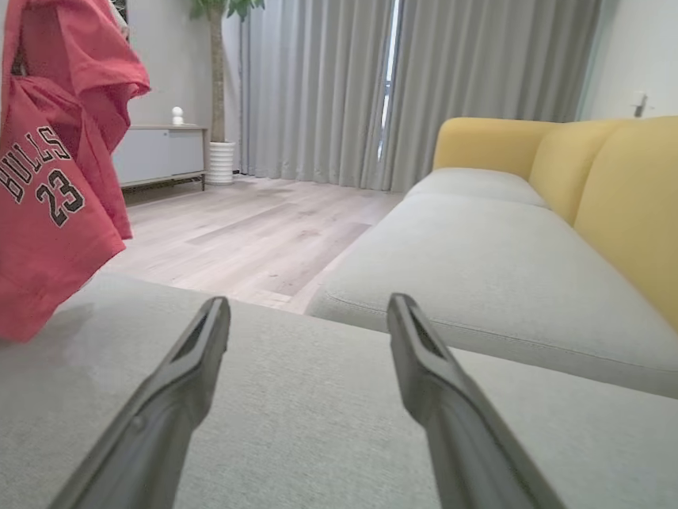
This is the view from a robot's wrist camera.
Q1. What is the depth value of point (630, 476), in metres? Leave out the unit.
A1. 0.271

Q2. checking depth order, point (641, 194) or point (344, 216) nearer the camera?
A2. point (641, 194)

Q3. Guess how far point (307, 466) is from the lens. Give it in metres. Leave out the unit.
A3. 0.244

